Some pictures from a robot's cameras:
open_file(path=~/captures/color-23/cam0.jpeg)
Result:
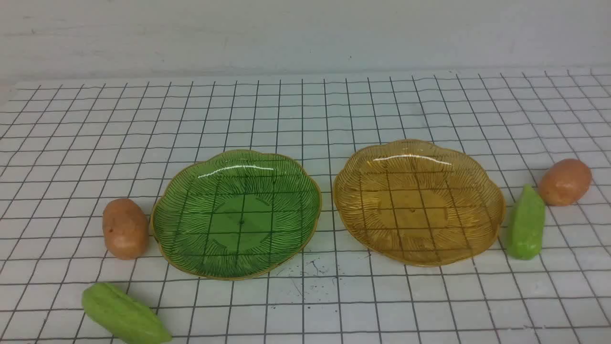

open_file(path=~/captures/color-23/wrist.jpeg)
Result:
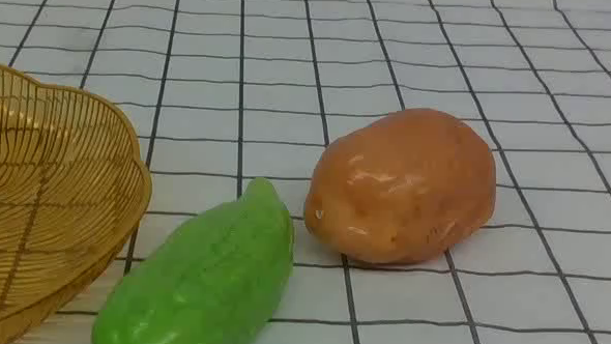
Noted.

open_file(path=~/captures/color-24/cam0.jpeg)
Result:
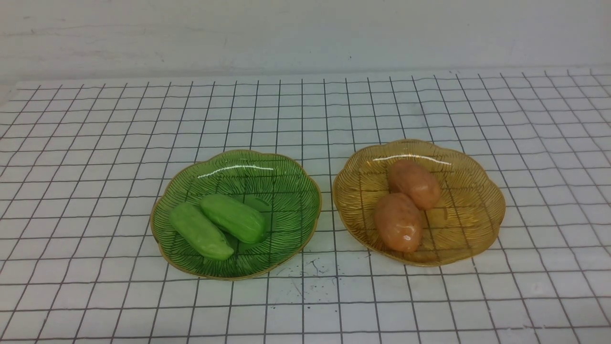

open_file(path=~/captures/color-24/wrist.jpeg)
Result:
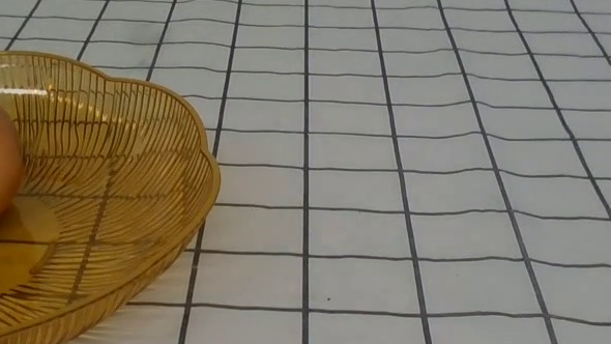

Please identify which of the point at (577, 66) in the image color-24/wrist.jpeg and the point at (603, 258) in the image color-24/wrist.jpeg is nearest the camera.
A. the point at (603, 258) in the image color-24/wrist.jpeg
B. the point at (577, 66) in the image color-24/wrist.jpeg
A
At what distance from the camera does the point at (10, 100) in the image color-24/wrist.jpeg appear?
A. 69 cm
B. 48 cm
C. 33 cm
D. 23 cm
B
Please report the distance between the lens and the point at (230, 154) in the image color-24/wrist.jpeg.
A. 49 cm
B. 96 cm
A
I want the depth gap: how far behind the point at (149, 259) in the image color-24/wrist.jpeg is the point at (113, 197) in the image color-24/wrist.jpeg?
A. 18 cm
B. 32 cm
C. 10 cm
C
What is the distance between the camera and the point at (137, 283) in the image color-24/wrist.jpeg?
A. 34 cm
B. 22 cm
A
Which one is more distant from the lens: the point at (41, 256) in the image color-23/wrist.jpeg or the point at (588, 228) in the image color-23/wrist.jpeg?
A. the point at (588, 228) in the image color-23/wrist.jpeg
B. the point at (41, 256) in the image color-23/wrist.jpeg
A
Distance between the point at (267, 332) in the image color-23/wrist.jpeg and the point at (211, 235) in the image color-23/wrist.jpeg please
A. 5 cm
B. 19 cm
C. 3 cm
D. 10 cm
A
